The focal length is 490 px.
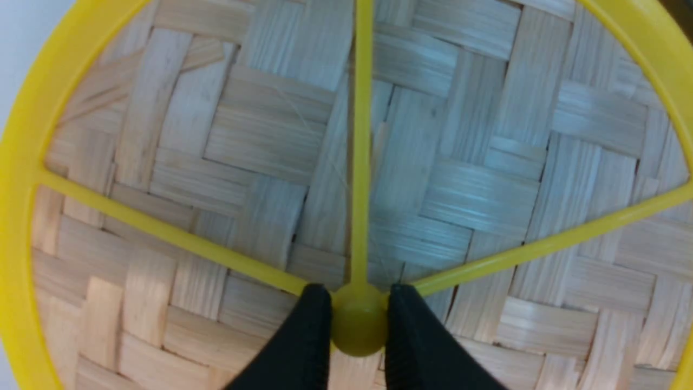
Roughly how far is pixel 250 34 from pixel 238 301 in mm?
72

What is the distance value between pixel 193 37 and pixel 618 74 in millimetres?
118

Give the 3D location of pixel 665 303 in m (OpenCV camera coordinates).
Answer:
(0.088, 0.028, 0.136)

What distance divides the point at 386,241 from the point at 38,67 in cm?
10.6

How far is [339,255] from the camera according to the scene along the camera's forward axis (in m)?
0.132

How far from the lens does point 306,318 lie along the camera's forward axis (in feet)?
0.321

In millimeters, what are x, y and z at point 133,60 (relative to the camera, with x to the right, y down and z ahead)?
(-59, -39, 136)

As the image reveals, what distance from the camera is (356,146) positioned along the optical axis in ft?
0.435

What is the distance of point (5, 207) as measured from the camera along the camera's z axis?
13.1 centimetres

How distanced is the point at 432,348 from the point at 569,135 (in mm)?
82

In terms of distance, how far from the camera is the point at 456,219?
0.441 feet

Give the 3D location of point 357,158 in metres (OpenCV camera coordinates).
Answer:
(0.002, -0.012, 0.133)

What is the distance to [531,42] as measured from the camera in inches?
5.28

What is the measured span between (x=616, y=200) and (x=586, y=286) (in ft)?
0.083

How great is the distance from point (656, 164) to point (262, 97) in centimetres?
11.0

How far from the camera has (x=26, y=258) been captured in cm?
13.6

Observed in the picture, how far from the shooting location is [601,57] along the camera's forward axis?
136 millimetres

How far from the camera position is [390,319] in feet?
0.355
